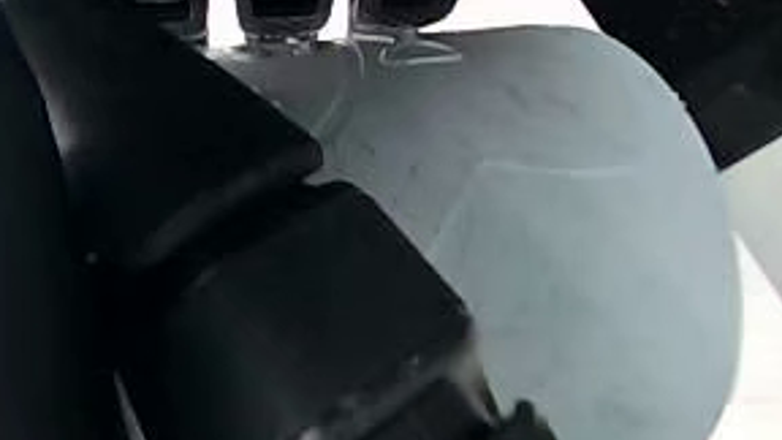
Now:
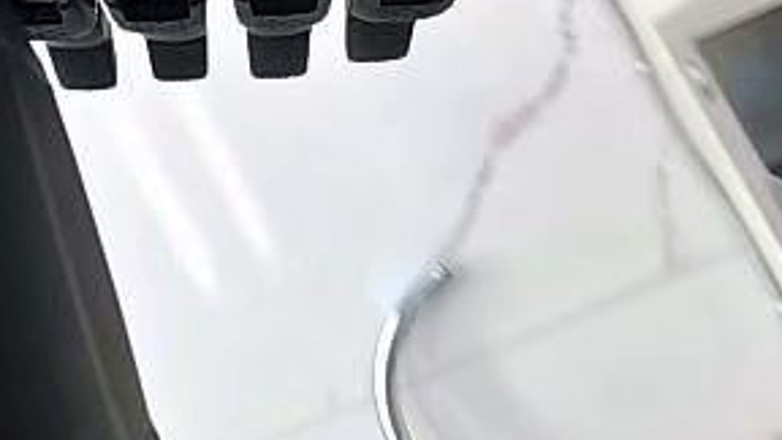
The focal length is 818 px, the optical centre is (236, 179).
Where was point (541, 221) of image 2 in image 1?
hidden
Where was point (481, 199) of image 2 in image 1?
hidden
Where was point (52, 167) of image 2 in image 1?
on the gripper
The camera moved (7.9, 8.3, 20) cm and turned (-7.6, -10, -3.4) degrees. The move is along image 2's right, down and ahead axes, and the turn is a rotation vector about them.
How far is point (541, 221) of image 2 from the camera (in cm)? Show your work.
Match in image 1: hidden, so can't triangulate
Estimated depth ≈ 64.3 cm
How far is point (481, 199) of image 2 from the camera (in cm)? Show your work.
Match in image 1: hidden, so can't triangulate
Estimated depth ≈ 65.5 cm
